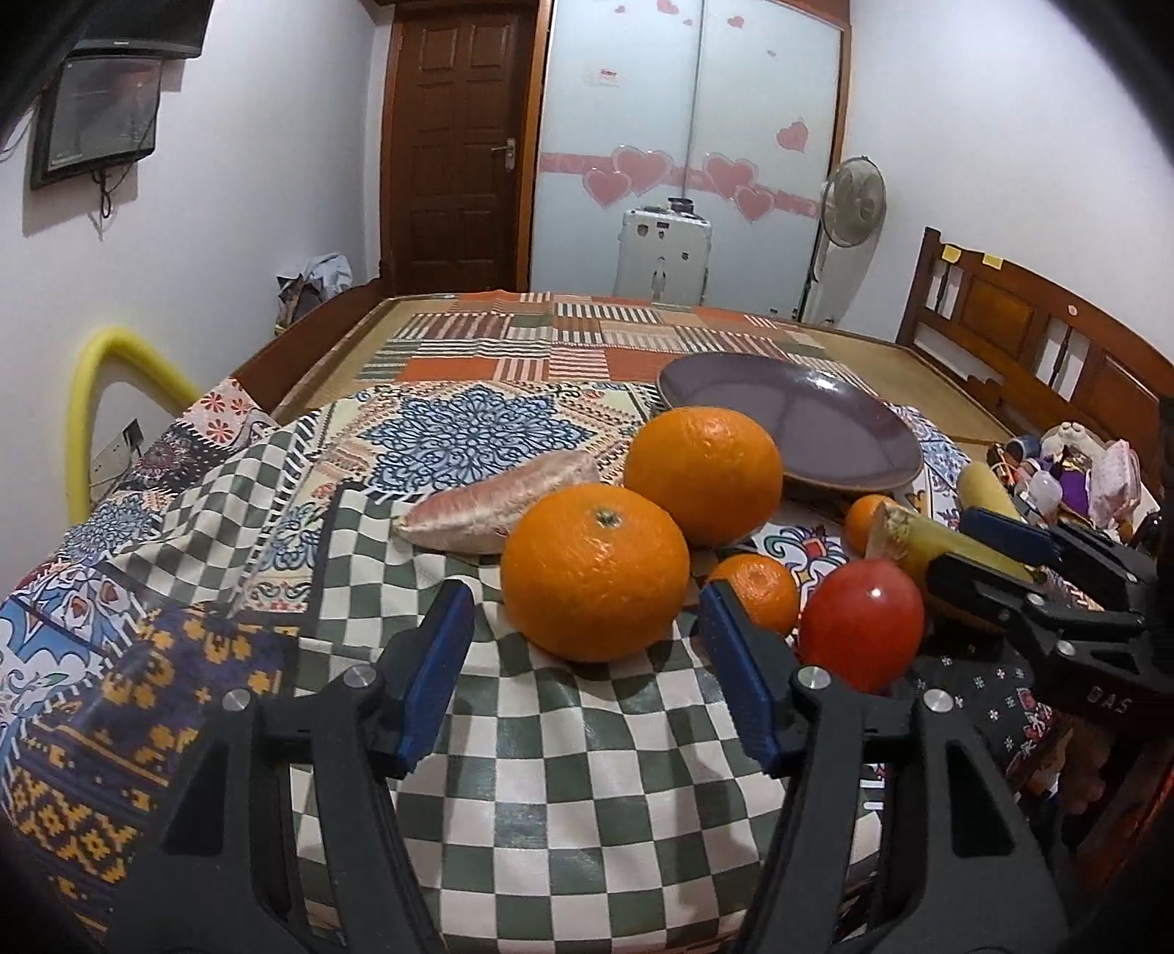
The horizontal direction the large orange @ 593,564 must move in the image to reach the dark purple plate @ 837,439 is right.
the depth move for the dark purple plate @ 837,439 to reach the large orange @ 593,564, relative to the camera, is closer
